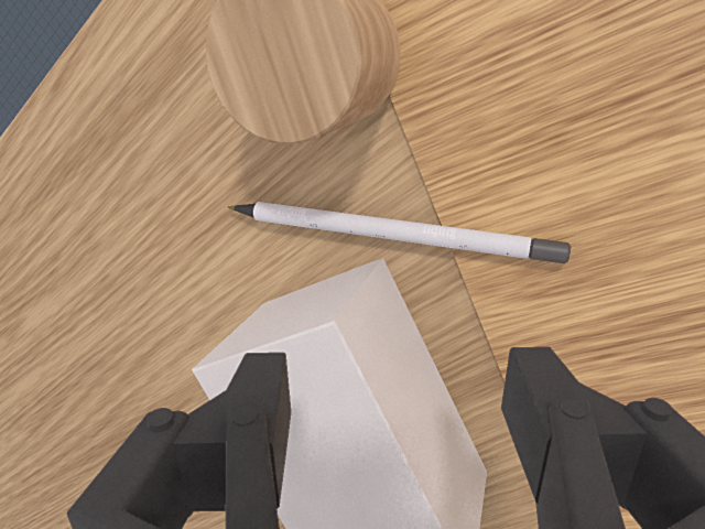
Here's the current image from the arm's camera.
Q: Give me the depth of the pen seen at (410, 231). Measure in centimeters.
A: I'd estimate 20.4 centimeters.
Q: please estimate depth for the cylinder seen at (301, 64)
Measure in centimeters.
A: 15.3 centimeters, roughly.
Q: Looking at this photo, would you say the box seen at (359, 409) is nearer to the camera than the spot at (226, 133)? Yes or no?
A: Yes.
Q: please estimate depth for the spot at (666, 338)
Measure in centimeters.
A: Somewhere near 19.6 centimeters.
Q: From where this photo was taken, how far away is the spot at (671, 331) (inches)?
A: Around 7.7 inches.
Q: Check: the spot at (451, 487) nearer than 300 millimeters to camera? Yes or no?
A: Yes.
